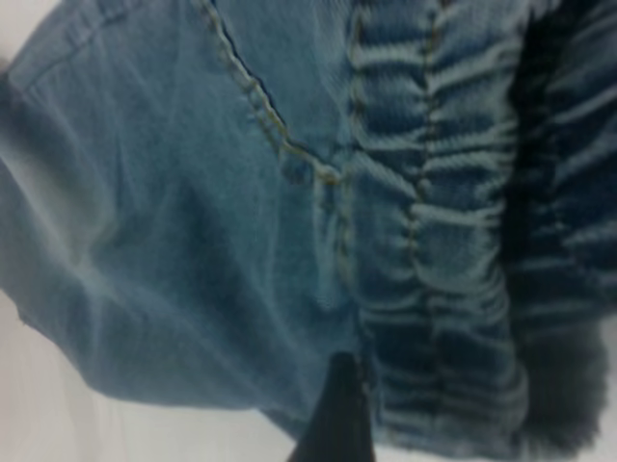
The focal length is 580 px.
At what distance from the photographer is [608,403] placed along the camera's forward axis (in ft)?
0.556

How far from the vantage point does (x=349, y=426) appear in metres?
0.095

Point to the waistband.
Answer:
(434, 241)

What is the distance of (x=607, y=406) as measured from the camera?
6.68 inches
